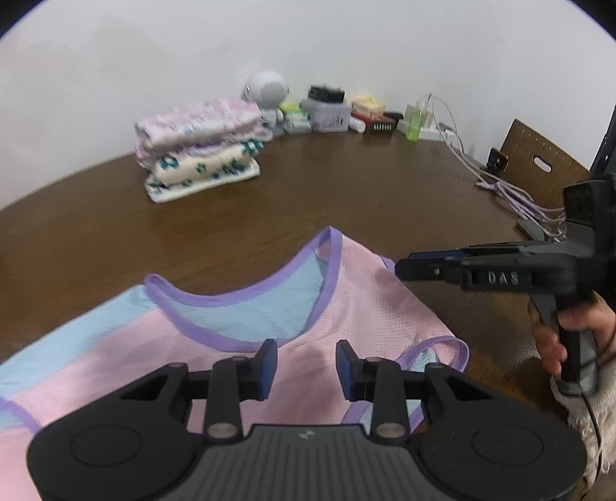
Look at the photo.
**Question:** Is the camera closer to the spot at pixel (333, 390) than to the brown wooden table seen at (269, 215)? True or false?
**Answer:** true

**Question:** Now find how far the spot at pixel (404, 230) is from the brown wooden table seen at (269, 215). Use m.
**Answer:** 0.169 m

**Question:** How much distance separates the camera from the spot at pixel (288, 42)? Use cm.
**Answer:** 44.4 cm

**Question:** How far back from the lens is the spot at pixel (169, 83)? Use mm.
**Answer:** 384 mm

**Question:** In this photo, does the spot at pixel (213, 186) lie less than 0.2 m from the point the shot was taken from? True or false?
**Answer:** false

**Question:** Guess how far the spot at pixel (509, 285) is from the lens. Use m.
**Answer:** 0.151 m

